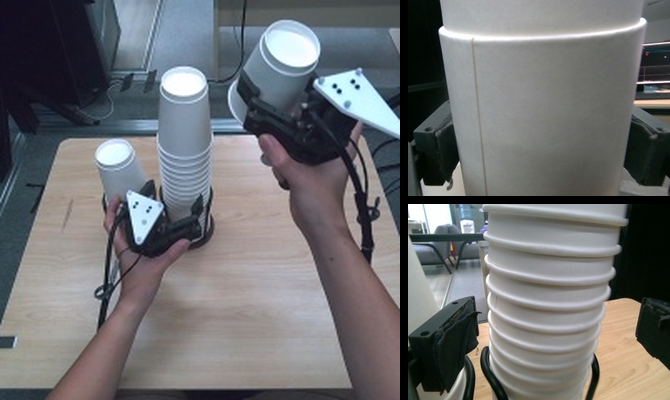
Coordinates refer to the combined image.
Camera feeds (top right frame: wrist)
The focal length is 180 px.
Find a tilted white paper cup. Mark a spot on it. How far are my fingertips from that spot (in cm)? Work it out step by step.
Where the fingertips would meet: pixel (534, 107), depth ≈ 11.2 cm
Tilted white paper cup: pixel (544, 101), depth ≈ 4.6 cm
Ahead = object depth - fingertip depth = 4.6 - 11.2 = -6.6 cm
Right of the fingertips ≈ -0.3 cm
Down from the fingertips ≈ -0.6 cm
Distance = sqrt(ahead^2 + right^2 + down^2) = sqrt((-6.6)^2 + (-0.3)^2 + (-0.6)^2) = 6.6 cm
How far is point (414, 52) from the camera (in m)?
1.083
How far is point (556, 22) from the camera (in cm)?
4.1
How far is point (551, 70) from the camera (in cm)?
4.4
